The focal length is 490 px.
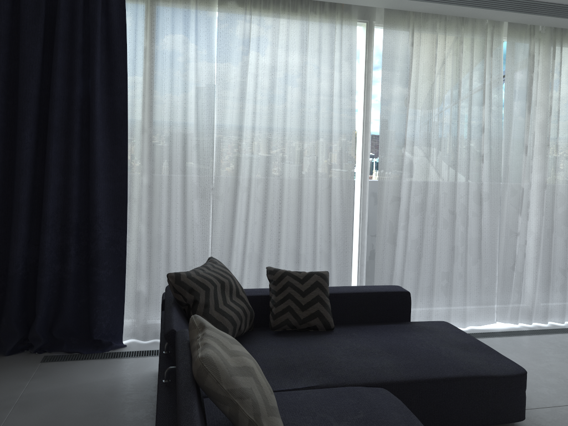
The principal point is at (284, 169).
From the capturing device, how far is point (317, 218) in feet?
12.5

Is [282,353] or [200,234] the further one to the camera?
[200,234]

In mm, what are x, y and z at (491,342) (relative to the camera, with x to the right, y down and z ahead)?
(1598, 1337, 3780)

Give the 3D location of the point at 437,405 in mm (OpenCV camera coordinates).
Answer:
(756, 1166, 2416)

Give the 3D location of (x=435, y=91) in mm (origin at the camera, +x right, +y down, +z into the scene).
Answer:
(1233, -636, 3996)

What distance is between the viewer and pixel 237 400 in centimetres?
162

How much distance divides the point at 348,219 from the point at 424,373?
1.57 m

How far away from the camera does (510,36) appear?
4.11m

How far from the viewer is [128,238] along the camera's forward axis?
3.49 meters

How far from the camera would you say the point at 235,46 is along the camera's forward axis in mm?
3665

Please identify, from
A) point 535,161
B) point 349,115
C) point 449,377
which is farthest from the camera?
point 535,161

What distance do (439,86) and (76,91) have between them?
2750mm

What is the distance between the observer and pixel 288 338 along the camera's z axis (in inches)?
111

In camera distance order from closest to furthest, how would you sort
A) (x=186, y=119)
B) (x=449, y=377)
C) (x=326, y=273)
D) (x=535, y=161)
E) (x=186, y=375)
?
(x=186, y=375) < (x=449, y=377) < (x=326, y=273) < (x=186, y=119) < (x=535, y=161)

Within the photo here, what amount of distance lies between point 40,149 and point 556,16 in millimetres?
3957

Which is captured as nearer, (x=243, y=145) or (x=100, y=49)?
(x=100, y=49)

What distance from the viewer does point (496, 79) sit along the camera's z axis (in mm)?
4085

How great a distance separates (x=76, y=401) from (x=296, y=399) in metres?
1.33

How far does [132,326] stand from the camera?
356cm

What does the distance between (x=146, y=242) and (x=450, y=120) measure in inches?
101

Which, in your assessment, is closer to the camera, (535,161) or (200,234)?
(200,234)

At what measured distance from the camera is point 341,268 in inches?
153

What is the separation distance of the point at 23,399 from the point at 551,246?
4089 mm
